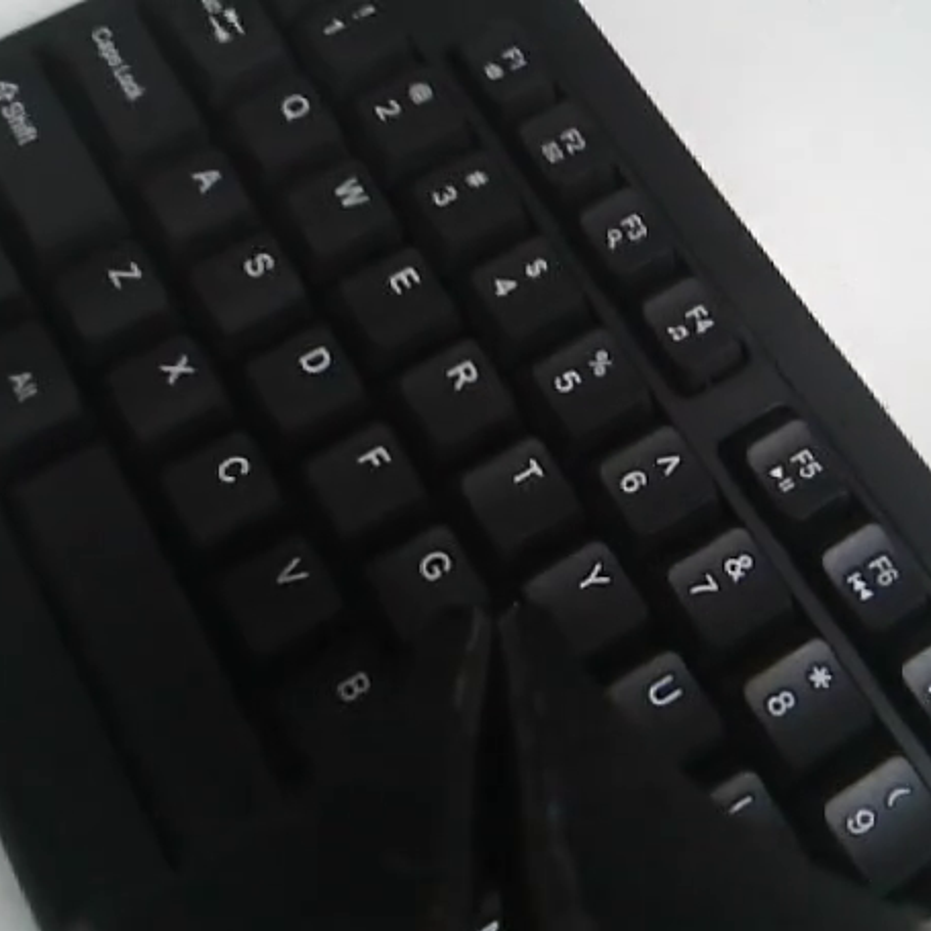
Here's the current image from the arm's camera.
(1) In which lateral direction, left or right, does the keyboard @ (299, 348) sit relative to the gripper? Tell me briefly.
Solution: Left, no doubt.
(2) Ignoring left-right and up-down, how far ahead of the fingers along the gripper's pointing direction is the keyboard @ (299, 348)? Answer in meters. Tell me briefly.
Solution: 0.052 metres forward.
